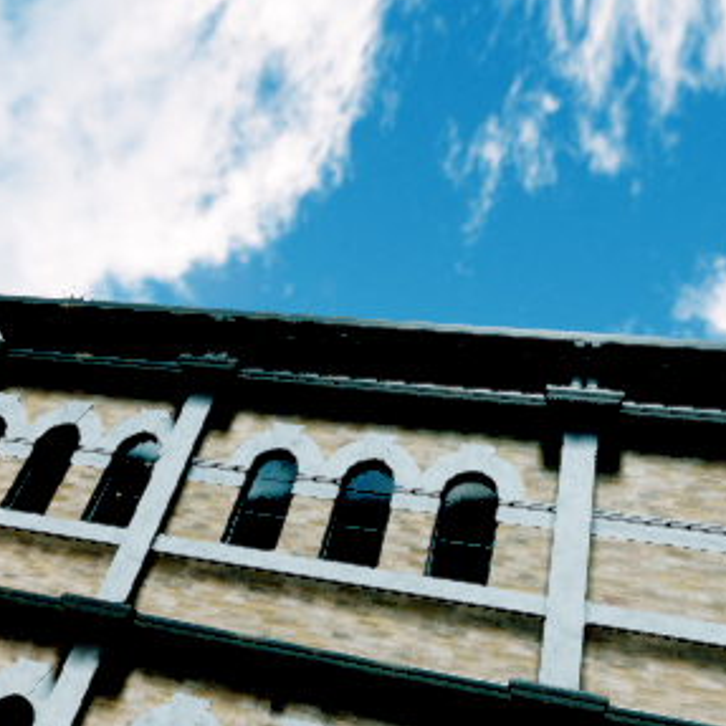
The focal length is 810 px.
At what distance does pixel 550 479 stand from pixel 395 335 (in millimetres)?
2219

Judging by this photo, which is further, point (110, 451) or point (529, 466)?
point (110, 451)

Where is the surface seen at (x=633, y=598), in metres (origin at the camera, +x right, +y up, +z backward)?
(2.20, -1.96, -6.68)

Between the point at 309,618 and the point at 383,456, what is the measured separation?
1729 millimetres

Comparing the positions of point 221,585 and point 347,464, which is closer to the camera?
point 221,585

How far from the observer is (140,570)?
7384 millimetres

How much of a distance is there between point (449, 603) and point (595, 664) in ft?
4.06

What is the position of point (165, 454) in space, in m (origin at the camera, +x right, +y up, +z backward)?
(-2.03, -0.97, -8.19)

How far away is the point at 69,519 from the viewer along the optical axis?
8.02 metres

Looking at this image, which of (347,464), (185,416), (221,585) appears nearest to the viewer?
(221,585)

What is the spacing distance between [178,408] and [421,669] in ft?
13.0

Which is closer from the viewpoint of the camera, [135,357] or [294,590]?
[294,590]

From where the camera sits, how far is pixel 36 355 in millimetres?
9388

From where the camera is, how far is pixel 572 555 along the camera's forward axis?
683cm

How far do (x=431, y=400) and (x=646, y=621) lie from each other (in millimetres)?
2840

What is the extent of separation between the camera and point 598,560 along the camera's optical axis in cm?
693

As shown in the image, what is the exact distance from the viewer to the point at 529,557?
23.1 ft

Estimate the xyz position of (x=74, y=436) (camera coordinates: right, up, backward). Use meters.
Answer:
(-3.25, -0.87, -8.96)

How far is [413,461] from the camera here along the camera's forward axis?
7.84m

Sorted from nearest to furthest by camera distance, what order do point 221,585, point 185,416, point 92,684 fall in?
point 92,684 < point 221,585 < point 185,416

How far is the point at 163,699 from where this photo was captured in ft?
21.9

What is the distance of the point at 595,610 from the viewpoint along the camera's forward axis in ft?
21.6

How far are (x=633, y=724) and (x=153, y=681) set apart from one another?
3847mm
